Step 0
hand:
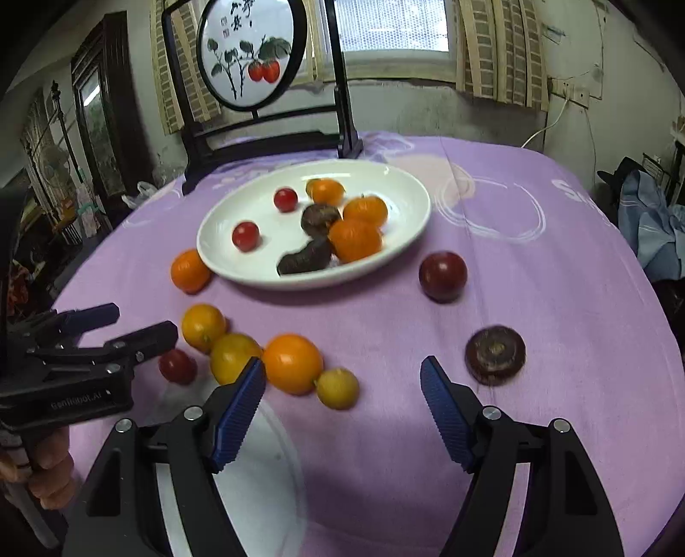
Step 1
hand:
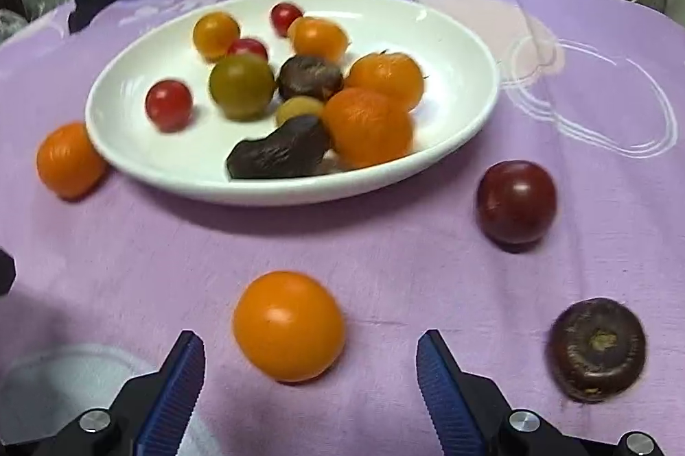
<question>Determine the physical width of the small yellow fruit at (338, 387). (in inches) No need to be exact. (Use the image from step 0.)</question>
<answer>1 in</answer>
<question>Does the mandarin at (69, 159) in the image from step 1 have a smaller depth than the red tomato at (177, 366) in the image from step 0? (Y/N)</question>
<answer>N</answer>
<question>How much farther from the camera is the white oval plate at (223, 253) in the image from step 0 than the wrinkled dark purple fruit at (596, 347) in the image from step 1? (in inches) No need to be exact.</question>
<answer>5 in</answer>
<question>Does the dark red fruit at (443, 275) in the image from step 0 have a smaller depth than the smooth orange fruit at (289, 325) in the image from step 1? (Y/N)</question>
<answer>N</answer>
